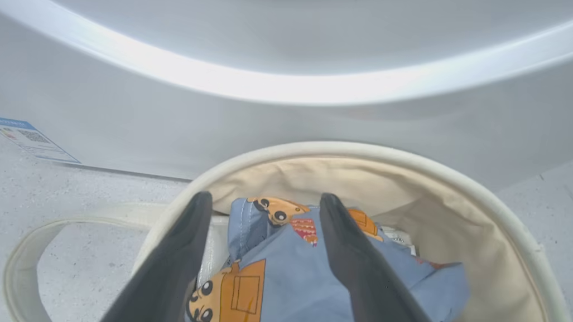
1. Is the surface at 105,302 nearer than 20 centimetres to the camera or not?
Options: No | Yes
No
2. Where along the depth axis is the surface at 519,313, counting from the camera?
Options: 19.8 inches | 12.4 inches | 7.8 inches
7.8 inches
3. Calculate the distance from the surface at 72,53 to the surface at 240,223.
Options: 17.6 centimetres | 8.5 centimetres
17.6 centimetres
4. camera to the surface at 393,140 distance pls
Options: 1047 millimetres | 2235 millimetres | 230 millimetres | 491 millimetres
230 millimetres
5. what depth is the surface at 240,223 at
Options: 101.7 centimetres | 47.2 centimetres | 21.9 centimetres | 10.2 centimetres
21.9 centimetres
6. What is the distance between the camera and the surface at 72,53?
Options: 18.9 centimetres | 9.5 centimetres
18.9 centimetres
